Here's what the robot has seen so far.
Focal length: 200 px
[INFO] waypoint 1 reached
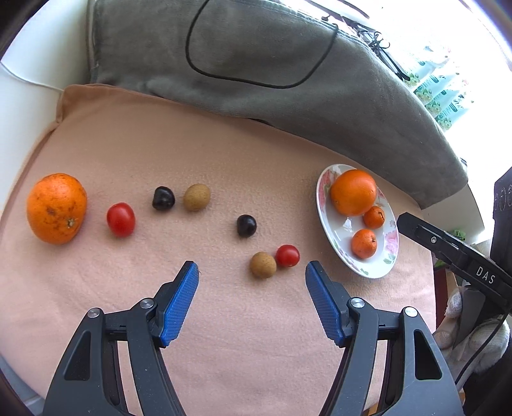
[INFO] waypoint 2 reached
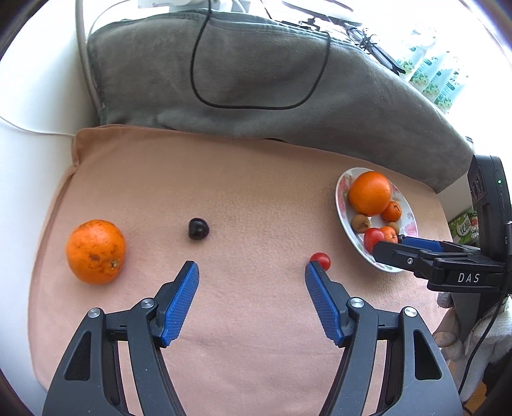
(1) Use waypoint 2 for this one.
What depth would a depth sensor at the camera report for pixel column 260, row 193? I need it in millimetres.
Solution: Approximately 264 mm.
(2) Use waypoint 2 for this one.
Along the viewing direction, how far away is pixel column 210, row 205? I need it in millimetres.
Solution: 243 mm.
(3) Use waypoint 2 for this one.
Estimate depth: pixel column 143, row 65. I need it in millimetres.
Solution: Depth: 184 mm.
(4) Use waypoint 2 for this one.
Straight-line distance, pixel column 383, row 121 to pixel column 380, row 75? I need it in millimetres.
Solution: It comes to 79 mm.
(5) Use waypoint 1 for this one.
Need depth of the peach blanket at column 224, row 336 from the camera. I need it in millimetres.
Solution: Roughly 160 mm from the viewpoint.
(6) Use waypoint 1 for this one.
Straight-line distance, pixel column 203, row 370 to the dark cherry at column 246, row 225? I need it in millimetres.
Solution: Best guess: 154 mm.
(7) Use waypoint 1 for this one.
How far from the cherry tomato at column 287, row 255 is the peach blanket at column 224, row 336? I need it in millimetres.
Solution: Close to 105 mm.
